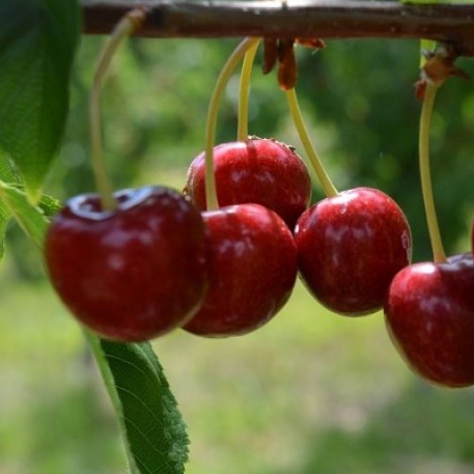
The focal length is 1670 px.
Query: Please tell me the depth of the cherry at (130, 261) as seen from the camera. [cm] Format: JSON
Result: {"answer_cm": 25.8}
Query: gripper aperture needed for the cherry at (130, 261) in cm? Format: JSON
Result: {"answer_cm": 2.5}
